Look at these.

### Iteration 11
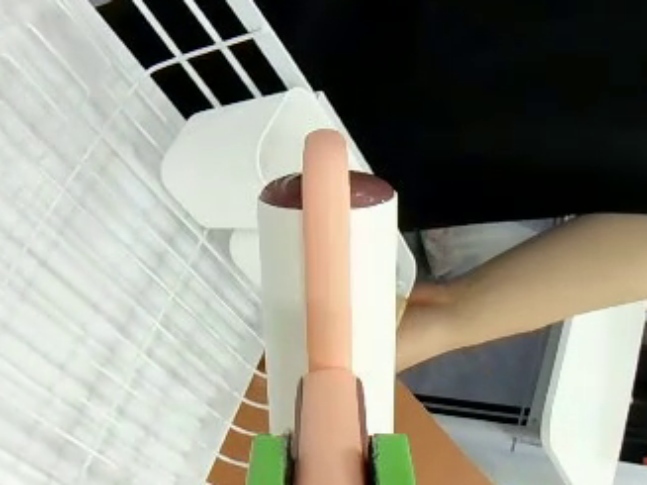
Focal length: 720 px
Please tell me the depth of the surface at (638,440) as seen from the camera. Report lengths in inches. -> The distance from the camera to the surface at (638,440) comes out to 112.4 inches.
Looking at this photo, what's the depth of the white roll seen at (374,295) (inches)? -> The white roll seen at (374,295) has a depth from the camera of 6.9 inches.
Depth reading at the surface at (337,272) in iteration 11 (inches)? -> The range from the camera to the surface at (337,272) in iteration 11 is 5.9 inches.
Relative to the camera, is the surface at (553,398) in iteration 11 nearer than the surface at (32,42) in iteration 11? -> No

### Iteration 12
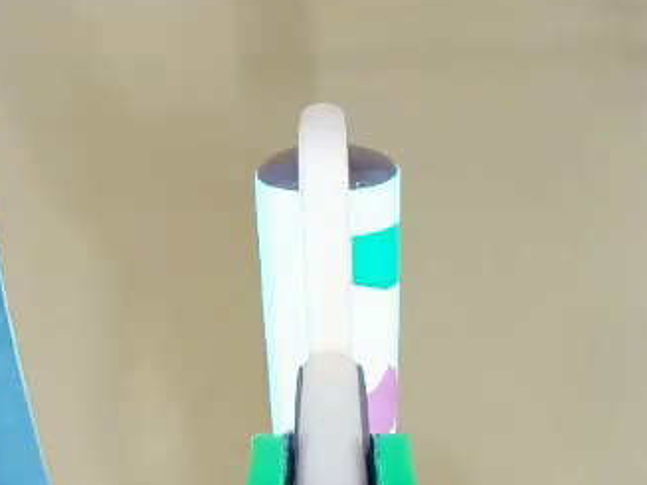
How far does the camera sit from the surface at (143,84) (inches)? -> In this image, the depth of the surface at (143,84) is roughly 16.3 inches.
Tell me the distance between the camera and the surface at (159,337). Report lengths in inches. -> The camera sees the surface at (159,337) at a depth of 18.0 inches.
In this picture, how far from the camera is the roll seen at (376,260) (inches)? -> Along the camera's viewing axis, the roll seen at (376,260) is 6.9 inches out.

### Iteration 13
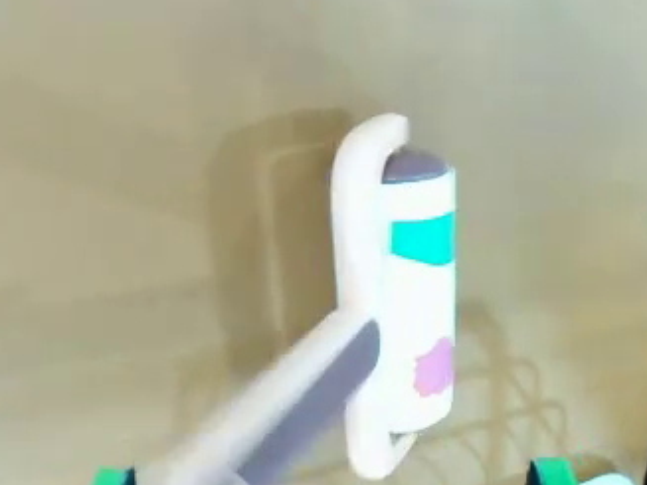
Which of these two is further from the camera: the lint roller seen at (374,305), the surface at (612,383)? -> Ranking the lint roller seen at (374,305) and the surface at (612,383) by depth, the farther comes out as the surface at (612,383).
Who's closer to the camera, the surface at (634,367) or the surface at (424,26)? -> Of the two, the surface at (634,367) and the surface at (424,26), the one nearest the camera is the surface at (424,26).
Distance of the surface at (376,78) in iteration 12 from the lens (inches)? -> Relative to the camera, the surface at (376,78) in iteration 12 sits at a depth of 16.8 inches.
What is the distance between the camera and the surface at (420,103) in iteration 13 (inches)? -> The surface at (420,103) in iteration 13 sits 10.9 inches from the camera.
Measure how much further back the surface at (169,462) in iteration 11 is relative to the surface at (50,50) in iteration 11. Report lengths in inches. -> The surface at (169,462) in iteration 11 sits deeper in the scene than the surface at (50,50) in iteration 11, by 3.1 inches.
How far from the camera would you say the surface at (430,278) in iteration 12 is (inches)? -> Looking through the camera, the surface at (430,278) in iteration 12 is about 18.3 inches away.
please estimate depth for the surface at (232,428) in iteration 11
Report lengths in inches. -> The scene depth at the surface at (232,428) in iteration 11 is 22.7 inches.
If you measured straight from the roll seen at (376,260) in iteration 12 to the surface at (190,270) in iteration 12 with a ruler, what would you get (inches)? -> distance from the roll seen at (376,260) in iteration 12 to the surface at (190,270) in iteration 12 is roughly 11.4 inches
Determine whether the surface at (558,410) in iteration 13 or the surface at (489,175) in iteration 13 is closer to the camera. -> Comparing the surface at (558,410) in iteration 13 with the surface at (489,175) in iteration 13, the nearer to the camera is the surface at (489,175) in iteration 13.
